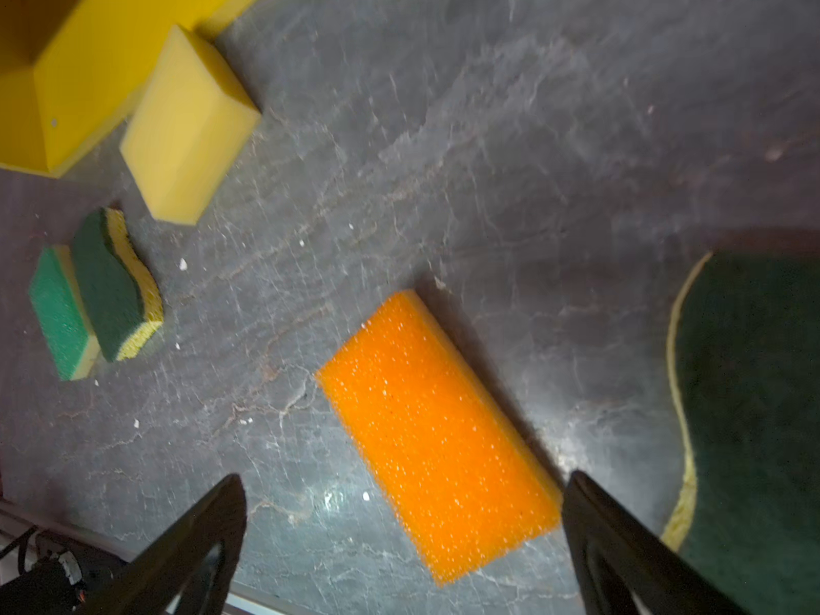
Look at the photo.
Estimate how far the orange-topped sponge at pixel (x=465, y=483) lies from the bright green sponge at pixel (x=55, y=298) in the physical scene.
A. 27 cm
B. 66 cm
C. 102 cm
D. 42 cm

D.

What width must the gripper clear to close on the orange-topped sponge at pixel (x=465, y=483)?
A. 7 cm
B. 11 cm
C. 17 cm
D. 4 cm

A.

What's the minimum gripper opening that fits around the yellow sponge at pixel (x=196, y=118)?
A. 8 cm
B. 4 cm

A.

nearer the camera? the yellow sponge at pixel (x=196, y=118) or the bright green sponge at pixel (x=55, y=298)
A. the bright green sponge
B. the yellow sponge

B.

